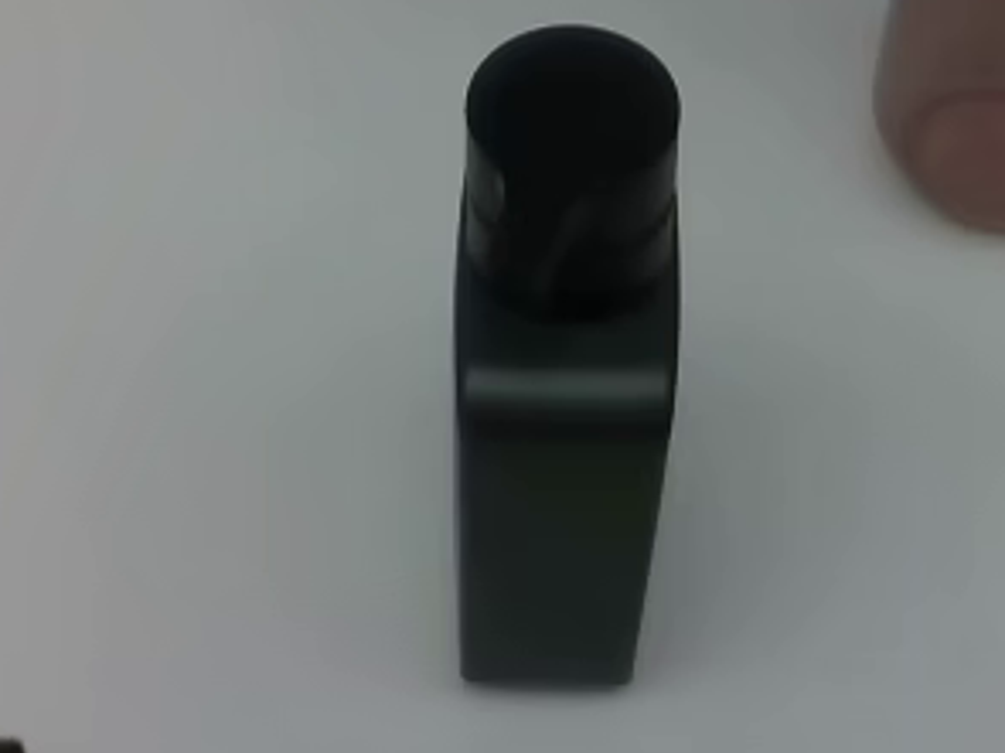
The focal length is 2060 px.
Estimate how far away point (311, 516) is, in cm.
41.6
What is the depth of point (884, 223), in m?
0.473
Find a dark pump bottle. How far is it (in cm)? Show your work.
Position in the image: (574, 260)
Edges: (457, 356), (675, 359)
Size in pixels = sqrt((675 - 457)^2 + (359 - 356)^2) = 218 px
Real size: about 3.2 cm
Depth = focal length * real size / size in pixels = 2060 * 3.2 / 218 = 30.2 cm
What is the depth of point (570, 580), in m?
0.349
